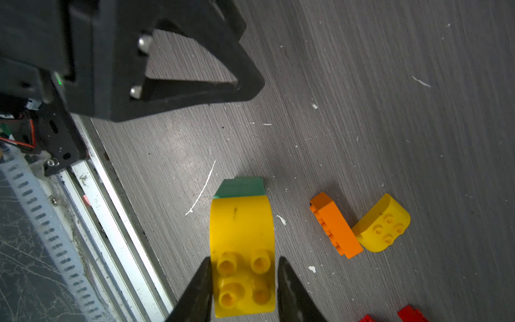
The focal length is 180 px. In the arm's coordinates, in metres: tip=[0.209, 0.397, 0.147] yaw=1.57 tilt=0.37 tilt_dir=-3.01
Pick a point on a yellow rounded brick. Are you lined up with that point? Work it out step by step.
Yellow rounded brick: at (241, 228)
Going straight down, the gripper lands at: (249, 265)
Gap right in the picture ~ -0.005 m
Gap up in the picture ~ 0.021 m
Picture right, in the arm's axes = (cos(yaw), sin(yaw)) = (cos(1.57), sin(1.57)) = (0.001, 1.000)
Picture up, in the arm's axes = (-sin(yaw), cos(yaw)) = (-1.000, 0.001)
Move = gap right * picture right + gap up * picture up = -0.005 * (0.001, 1.000) + 0.021 * (-1.000, 0.001) = (-0.021, -0.005) m
Goal = tip + move = (0.209, 0.397) + (-0.021, -0.005) = (0.188, 0.392) m
Length of the move = sqrt((-0.021)**2 + (-0.005)**2) = 0.022 m
Lined up (within 0.02 m)? 0.022 >= 0.02, so no
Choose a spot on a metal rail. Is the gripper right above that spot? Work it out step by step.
Metal rail: at (120, 210)
Going straight down, the gripper lands at: (249, 265)
Gap right in the picture ~ -0.177 m
Gap up in the picture ~ -0.023 m, ignoring height (the point only appears above the landing spot because of the viewpoint)
Picture right, in the arm's axes = (cos(yaw), sin(yaw)) = (cos(1.57), sin(1.57)) = (0.001, 1.000)
Picture up, in the arm's axes = (-sin(yaw), cos(yaw)) = (-1.000, 0.001)
Move = gap right * picture right + gap up * picture up = -0.177 * (0.001, 1.000) + (-0.023) * (-1.000, 0.001) = (0.023, -0.177) m
Goal = tip + move = (0.209, 0.397) + (0.023, -0.177) = (0.232, 0.220) m
Length of the move = sqrt(0.023**2 + (-0.177)**2) = 0.178 m
Lined up (within 0.02 m)? 0.178 >= 0.02, so no
